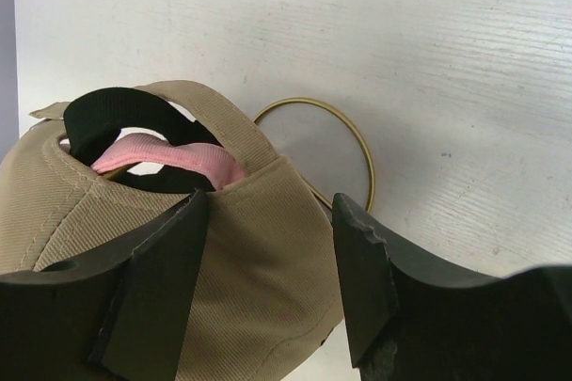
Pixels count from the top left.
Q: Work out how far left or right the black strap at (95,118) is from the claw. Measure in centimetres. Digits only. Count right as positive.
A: -6.2
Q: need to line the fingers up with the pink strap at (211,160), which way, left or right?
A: left
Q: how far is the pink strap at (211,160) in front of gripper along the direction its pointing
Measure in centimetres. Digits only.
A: 0.5
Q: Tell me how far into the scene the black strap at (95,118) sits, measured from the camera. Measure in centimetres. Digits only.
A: 13.1
